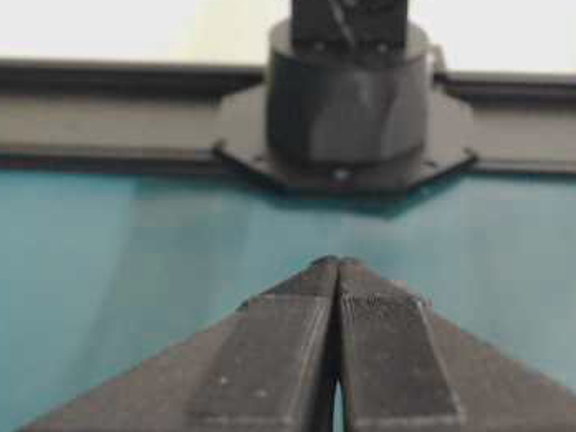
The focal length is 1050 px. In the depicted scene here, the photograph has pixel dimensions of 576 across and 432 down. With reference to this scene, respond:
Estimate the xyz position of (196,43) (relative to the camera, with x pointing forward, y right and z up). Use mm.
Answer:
(1451, -124, 234)

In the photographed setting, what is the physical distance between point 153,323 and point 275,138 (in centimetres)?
19.8

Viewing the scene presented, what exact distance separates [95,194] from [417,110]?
23.5 cm

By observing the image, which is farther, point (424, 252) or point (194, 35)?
point (194, 35)

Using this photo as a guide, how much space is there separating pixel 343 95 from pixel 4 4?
855mm

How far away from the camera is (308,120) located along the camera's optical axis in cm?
72.3

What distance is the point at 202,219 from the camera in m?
0.722

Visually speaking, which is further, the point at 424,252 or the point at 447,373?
the point at 424,252

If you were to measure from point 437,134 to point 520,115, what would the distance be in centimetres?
10.3

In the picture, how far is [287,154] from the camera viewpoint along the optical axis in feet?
2.480

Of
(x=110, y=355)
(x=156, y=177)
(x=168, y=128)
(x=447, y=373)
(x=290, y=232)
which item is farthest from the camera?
(x=168, y=128)

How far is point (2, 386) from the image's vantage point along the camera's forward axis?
572 millimetres

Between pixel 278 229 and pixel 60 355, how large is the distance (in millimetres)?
179

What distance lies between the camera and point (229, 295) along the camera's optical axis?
25.18 inches

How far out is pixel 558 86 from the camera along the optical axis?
889 millimetres

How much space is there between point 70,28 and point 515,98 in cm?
74.9

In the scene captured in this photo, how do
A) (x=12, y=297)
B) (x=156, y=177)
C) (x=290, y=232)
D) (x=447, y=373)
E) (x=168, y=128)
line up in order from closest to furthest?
(x=447, y=373)
(x=12, y=297)
(x=290, y=232)
(x=156, y=177)
(x=168, y=128)

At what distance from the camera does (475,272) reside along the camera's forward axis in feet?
2.151

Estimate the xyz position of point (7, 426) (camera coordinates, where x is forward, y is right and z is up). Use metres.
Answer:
(0.543, -0.142, -0.107)

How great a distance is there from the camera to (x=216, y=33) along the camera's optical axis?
1.445 m

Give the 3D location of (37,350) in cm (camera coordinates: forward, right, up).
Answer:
(59.8, -14.0, -7.5)

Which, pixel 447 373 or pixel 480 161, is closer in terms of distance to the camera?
pixel 447 373

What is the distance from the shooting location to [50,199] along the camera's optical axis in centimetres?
75.1
